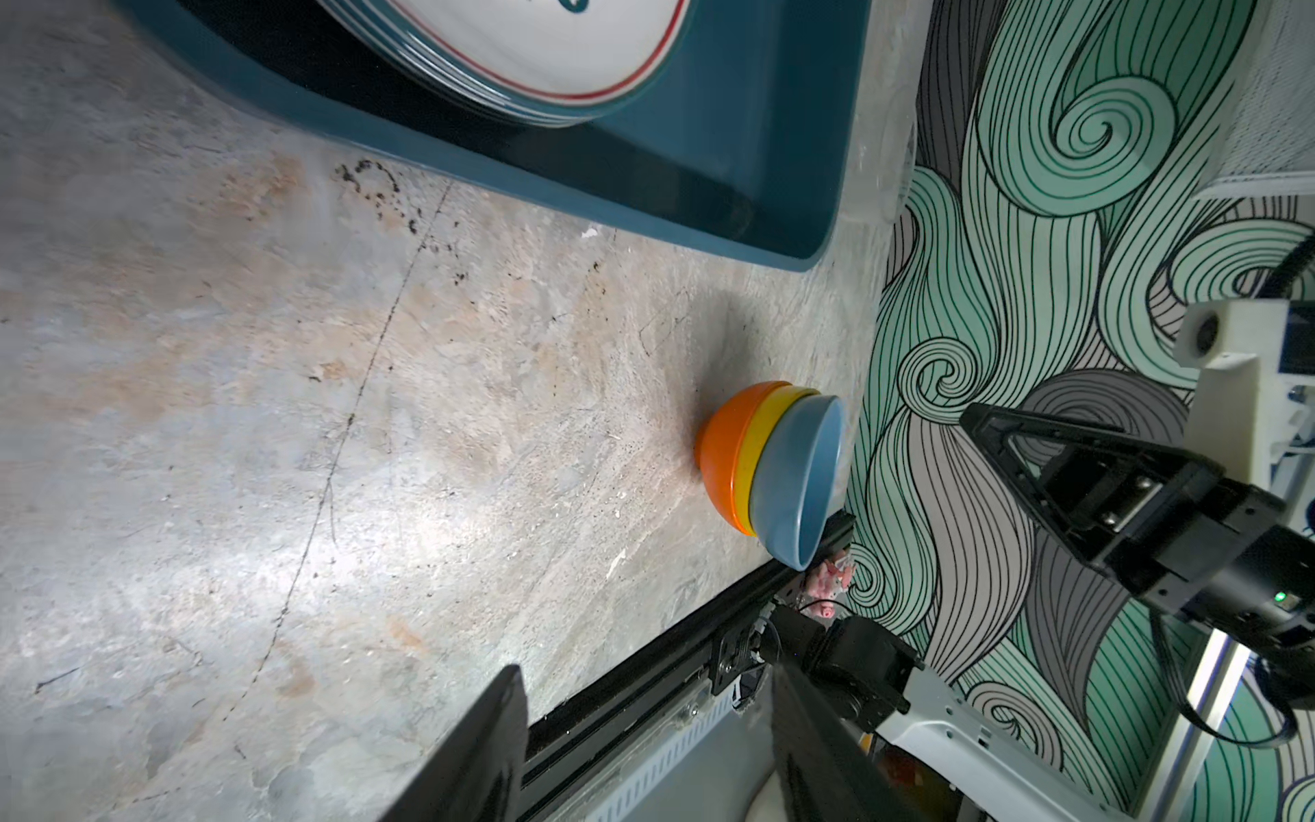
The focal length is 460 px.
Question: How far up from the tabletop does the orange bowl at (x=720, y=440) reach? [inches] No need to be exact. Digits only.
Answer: 2

